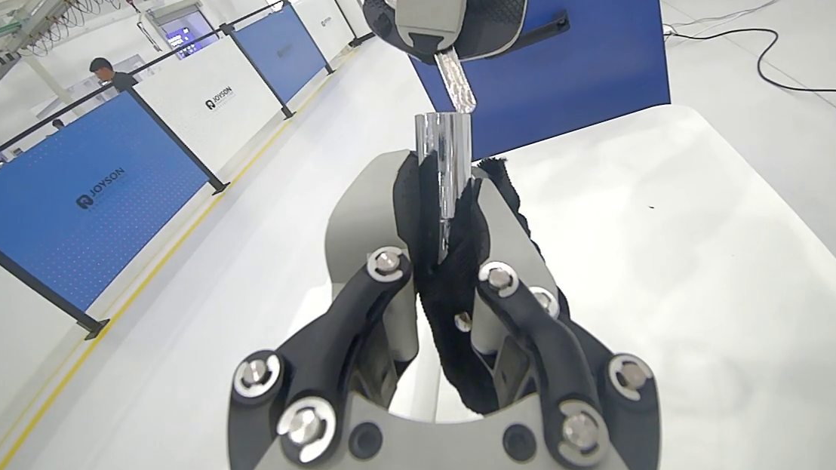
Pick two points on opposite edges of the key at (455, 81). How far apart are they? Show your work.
Actual size ≈ 2.3 cm
Edges: (443, 53), (469, 113)
Apparent size = √((469 − 443)² + (113 − 53)²) = 65 px
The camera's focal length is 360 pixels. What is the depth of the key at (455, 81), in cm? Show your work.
Distance = focal length × actual size ÷ apparent size = 360 × 2.3 ÷ 65 = 12.7 cm
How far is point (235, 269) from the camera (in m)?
2.024
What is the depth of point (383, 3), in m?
0.135
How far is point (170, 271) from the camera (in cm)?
241.1
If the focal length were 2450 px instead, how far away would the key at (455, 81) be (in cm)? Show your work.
Distance = focal length × actual size ÷ apparent size = 2450 × 2.3 ÷ 65 = 86.7 cm
